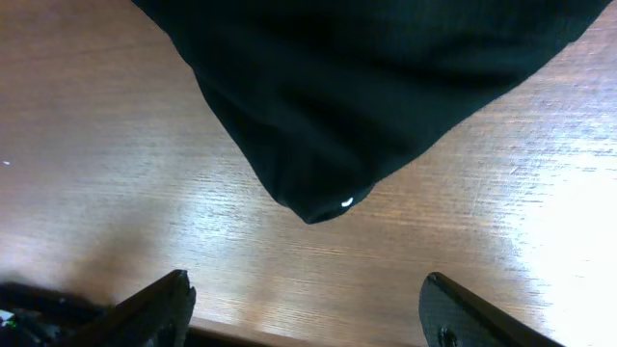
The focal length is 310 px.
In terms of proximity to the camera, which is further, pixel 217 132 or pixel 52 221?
pixel 52 221

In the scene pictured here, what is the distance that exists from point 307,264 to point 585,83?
0.17 metres

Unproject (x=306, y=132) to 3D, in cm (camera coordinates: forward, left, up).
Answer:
(15.1, 0.0, 1.9)

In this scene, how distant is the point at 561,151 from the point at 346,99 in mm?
96

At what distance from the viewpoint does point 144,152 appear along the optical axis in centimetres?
21.7

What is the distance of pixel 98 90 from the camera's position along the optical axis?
0.20 meters

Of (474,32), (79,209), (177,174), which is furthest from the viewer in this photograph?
(79,209)

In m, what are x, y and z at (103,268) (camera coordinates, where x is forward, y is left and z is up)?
(0.303, 0.198, -0.094)

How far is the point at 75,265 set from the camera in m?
0.32

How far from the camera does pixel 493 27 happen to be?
0.12 meters

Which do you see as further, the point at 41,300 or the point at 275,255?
the point at 41,300

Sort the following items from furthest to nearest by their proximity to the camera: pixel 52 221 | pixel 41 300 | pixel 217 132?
pixel 41 300 > pixel 52 221 > pixel 217 132

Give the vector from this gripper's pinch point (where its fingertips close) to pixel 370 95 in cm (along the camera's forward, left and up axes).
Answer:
(4.1, -2.8, 6.8)

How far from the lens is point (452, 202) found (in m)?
0.16

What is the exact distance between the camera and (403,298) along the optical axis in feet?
0.65

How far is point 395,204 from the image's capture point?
172 millimetres

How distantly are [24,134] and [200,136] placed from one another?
0.564ft

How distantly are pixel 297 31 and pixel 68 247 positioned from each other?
0.32m

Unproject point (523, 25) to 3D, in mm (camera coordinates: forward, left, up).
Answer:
(113, -80, 54)

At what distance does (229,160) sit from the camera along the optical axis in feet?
0.64

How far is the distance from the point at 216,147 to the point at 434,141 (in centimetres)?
12.6

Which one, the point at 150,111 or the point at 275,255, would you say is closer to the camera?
the point at 150,111

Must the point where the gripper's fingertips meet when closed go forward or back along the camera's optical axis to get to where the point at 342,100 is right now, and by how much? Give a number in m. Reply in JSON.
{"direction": "forward", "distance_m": 0.045}

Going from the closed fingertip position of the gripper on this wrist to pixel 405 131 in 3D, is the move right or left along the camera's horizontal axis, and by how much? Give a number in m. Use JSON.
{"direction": "right", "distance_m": 0.043}

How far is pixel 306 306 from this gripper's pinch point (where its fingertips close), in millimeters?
152

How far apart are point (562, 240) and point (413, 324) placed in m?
0.10

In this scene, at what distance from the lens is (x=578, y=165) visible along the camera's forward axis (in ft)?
0.44
